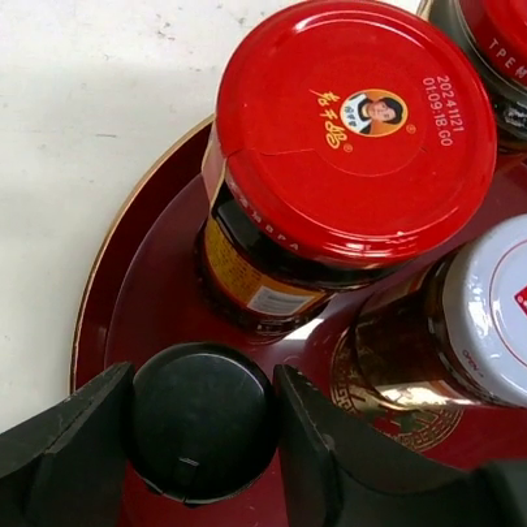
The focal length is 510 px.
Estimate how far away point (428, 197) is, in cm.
11.2
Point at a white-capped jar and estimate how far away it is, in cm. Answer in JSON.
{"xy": [525, 319], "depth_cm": 15.3}
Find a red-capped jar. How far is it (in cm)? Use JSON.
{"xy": [349, 162], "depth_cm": 11.1}
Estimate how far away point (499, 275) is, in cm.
15.4
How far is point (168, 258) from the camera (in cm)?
24.1
